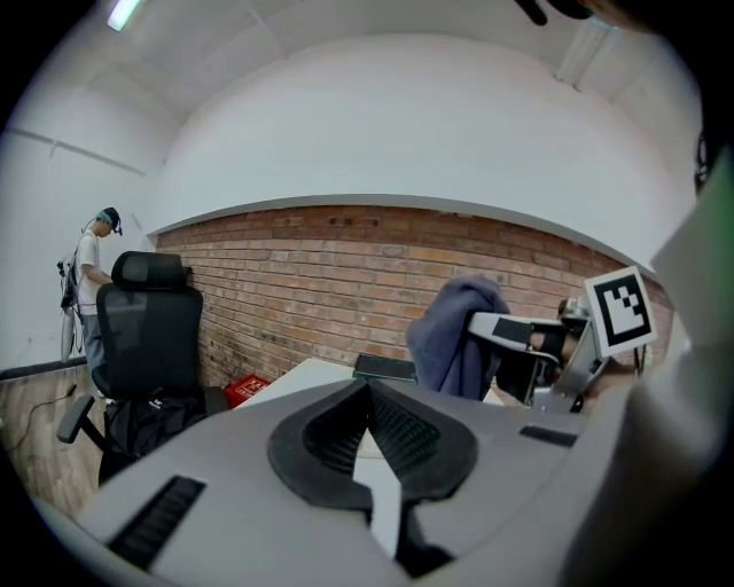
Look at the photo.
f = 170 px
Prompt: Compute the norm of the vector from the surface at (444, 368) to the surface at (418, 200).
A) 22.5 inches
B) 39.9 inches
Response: A

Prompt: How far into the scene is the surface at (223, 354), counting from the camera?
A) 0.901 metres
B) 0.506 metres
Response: A

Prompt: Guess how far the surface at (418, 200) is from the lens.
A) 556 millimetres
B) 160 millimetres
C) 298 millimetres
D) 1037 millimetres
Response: A

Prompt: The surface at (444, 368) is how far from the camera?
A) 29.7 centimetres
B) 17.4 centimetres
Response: B

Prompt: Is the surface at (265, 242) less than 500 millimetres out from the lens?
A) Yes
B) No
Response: B

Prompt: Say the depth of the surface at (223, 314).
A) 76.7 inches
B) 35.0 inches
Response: B

